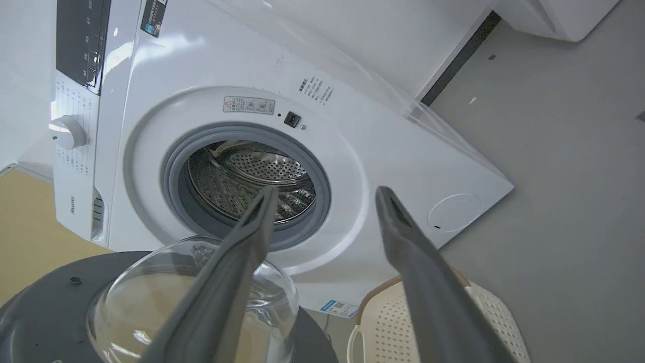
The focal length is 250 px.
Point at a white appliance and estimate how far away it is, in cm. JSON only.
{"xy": [200, 112], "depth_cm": 40.2}
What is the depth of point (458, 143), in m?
0.477
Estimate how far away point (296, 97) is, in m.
0.374
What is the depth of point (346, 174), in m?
0.483
